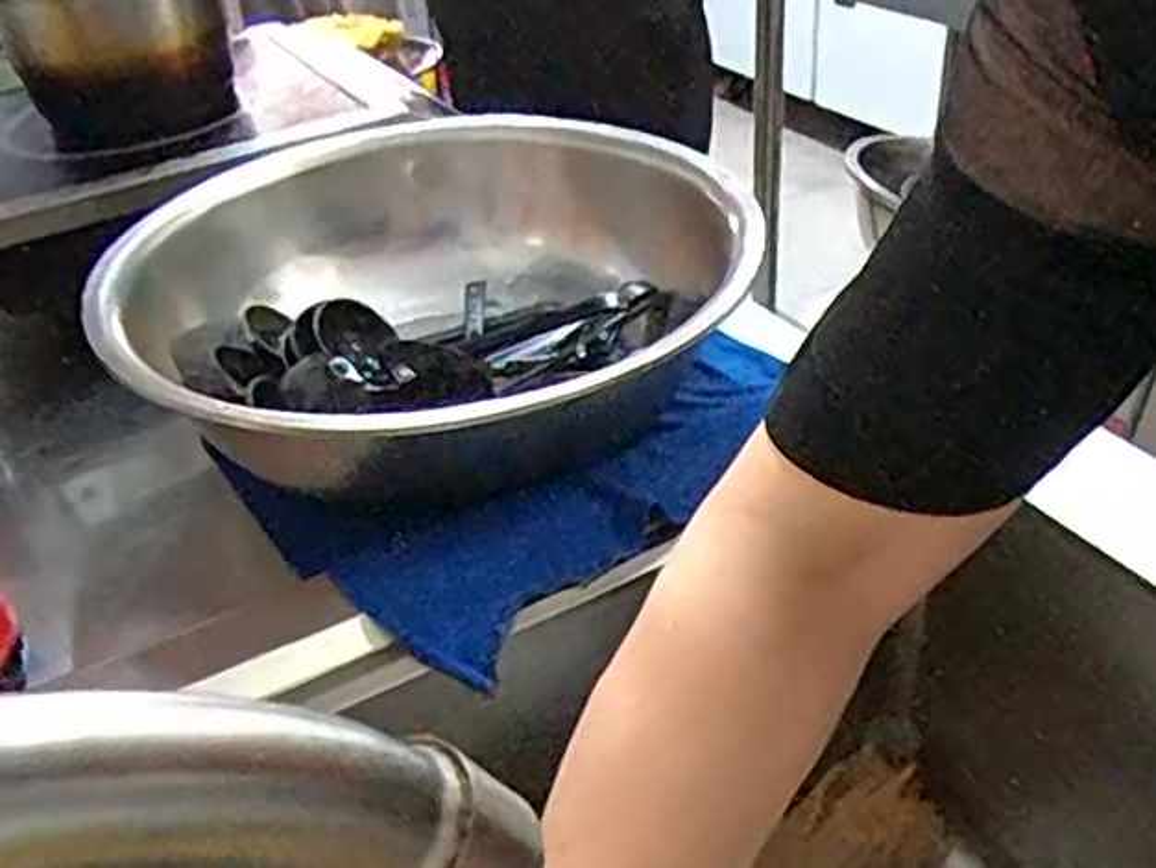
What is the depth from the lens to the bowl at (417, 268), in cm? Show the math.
Opposite edges: (79, 302), (742, 302)
Physical span parallel to the image plane ≈ 37.7 cm
Span in the image = 742 - 79 = 663 px
Focal length ≈ 1030 px
Distance from the camera = focal length · physical span / span in the image = 1030 · 37.7 / 663 = 58.6 cm
